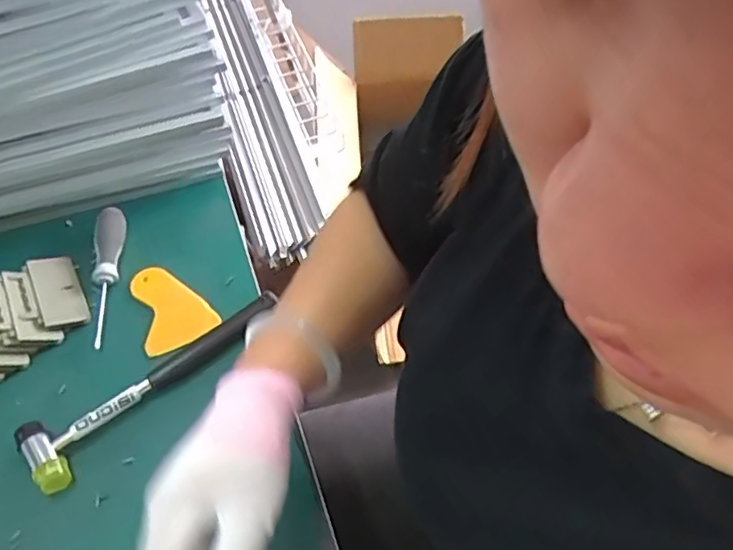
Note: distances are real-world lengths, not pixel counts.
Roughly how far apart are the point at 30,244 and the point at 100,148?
16.7 centimetres

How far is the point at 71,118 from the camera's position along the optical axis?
60.0 cm

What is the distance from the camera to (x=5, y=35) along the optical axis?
55.7 centimetres

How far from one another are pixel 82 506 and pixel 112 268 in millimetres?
222

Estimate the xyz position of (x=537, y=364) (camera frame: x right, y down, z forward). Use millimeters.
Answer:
(77, 40, 277)

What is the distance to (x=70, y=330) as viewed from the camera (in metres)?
0.59

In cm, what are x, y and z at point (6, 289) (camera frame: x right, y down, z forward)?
(-34.2, 1.4, 58.6)

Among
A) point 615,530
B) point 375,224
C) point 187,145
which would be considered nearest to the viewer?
point 615,530

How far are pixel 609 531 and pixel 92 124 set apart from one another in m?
0.58

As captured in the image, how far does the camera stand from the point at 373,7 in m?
1.25

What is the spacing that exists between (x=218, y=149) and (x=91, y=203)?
0.504ft

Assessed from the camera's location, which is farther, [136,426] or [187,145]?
[187,145]

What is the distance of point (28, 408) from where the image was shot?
21.33 inches

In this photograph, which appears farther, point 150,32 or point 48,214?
point 48,214

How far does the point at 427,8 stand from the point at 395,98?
0.21m

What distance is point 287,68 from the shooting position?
116.9 centimetres

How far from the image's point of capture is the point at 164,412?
548mm

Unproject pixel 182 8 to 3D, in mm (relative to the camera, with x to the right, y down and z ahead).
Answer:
(-177, -256, 591)

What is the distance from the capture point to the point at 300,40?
1.17 meters

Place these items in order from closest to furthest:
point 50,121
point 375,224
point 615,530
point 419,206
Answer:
1. point 615,530
2. point 419,206
3. point 375,224
4. point 50,121

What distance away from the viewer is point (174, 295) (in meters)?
0.61

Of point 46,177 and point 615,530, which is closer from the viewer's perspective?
point 615,530

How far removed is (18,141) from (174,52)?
176 millimetres
